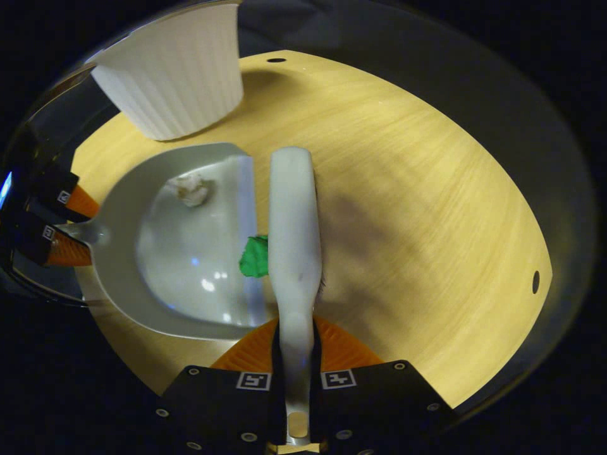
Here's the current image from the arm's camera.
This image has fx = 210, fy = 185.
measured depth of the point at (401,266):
20 centimeters
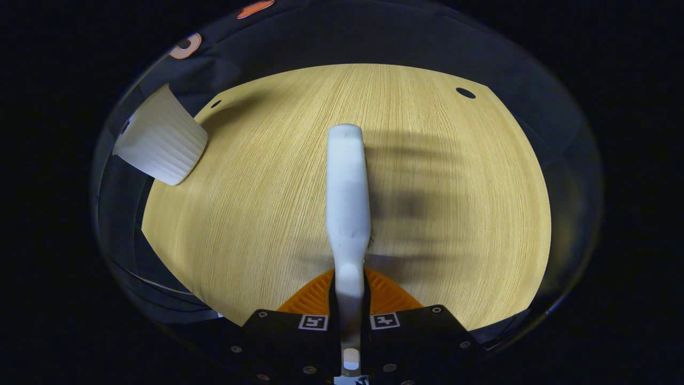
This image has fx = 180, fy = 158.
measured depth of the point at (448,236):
17 centimeters
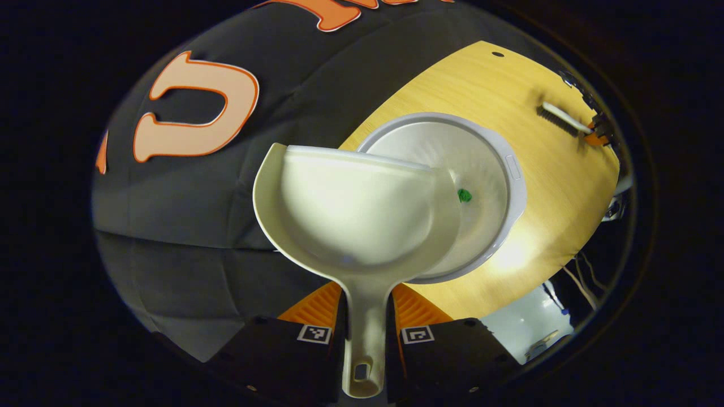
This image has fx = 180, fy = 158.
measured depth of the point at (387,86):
40 centimeters
